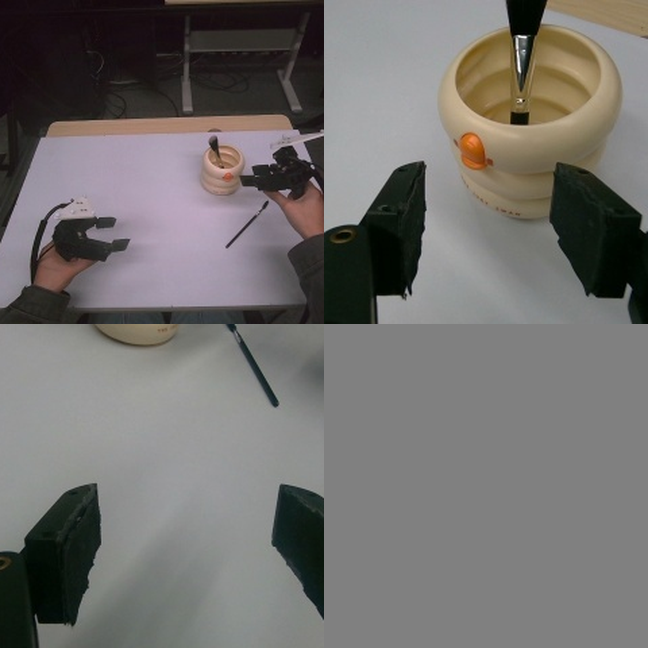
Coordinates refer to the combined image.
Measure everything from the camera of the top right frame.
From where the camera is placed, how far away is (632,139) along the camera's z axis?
24.6 centimetres

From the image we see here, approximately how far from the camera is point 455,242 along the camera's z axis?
0.22 m

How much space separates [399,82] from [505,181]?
0.21 meters

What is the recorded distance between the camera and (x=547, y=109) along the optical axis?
0.776 ft

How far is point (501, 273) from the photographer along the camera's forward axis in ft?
0.66

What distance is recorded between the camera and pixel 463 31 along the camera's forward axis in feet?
1.15

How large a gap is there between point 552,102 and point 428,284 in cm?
16.2

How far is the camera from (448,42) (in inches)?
13.47

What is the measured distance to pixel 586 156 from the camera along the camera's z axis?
0.17 metres

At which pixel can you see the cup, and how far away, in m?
(529, 127), 0.145 m

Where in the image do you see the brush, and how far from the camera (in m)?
(523, 54), 0.178 m

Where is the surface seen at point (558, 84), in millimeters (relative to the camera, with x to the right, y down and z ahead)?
(51, -56, 217)

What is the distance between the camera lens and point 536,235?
0.21 metres

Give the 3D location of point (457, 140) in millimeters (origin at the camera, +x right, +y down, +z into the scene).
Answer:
(-16, -11, 158)

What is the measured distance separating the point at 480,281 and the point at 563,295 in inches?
2.13

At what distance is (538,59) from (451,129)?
8.8 cm

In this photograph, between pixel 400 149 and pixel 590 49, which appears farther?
pixel 400 149

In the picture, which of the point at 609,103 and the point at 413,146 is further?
the point at 413,146

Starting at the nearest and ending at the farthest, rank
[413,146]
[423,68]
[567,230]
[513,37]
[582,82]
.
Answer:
[567,230] → [513,37] → [582,82] → [413,146] → [423,68]
